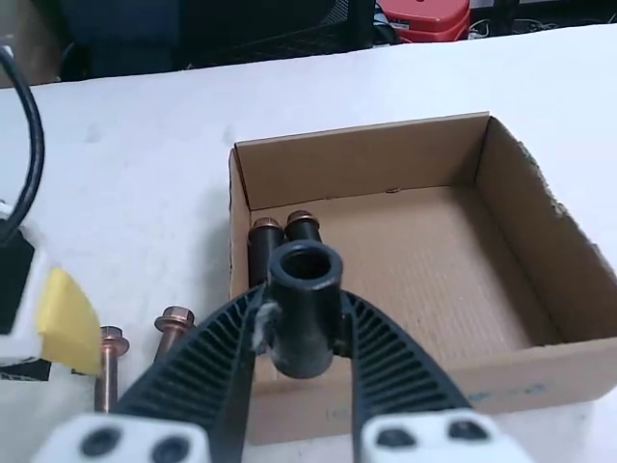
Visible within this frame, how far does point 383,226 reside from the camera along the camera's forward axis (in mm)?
269

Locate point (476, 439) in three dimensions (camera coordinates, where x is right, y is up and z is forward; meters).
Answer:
(0.027, -0.035, 0.074)

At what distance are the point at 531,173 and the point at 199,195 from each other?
8.24 inches

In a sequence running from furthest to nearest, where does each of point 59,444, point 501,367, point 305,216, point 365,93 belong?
point 365,93 → point 305,216 → point 501,367 → point 59,444

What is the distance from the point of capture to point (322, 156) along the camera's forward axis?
10.20 inches

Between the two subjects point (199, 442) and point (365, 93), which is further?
point (365, 93)

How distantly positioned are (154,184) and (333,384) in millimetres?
217

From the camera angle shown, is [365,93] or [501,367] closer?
[501,367]

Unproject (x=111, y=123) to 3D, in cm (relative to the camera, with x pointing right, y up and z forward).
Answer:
(-17.7, 9.3, 37.4)

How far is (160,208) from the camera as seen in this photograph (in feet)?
0.979

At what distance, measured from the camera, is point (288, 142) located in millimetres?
249

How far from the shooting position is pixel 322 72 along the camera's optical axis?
41.1 centimetres

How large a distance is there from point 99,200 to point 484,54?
364 millimetres

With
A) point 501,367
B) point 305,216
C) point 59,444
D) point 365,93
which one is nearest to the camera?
point 59,444

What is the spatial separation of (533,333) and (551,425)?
42 millimetres

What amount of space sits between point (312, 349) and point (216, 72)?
0.367 meters

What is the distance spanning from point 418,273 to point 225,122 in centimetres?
21.5

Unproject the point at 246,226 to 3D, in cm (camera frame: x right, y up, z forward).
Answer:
(-4.3, 0.4, 26.1)

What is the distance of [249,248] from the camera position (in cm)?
24.7

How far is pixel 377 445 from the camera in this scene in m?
0.073

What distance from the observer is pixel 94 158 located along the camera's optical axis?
0.342 m

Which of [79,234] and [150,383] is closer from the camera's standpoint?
[150,383]

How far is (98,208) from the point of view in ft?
0.992
